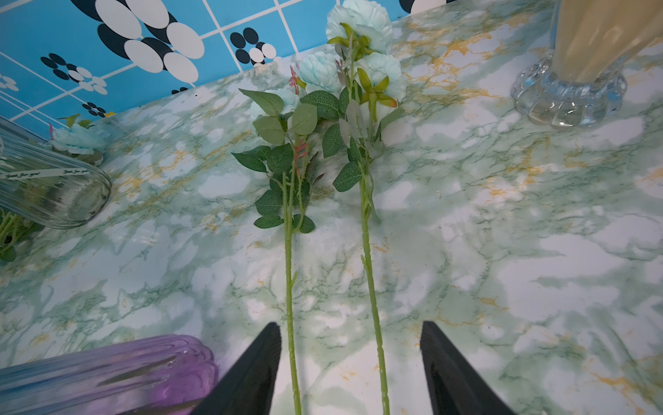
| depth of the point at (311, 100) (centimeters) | 27.1 |
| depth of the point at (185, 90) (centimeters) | 47.3 |
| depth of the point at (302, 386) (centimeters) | 19.5 |
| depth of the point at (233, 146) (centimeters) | 35.5 |
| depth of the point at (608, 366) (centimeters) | 15.6 |
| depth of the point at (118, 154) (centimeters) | 42.7 |
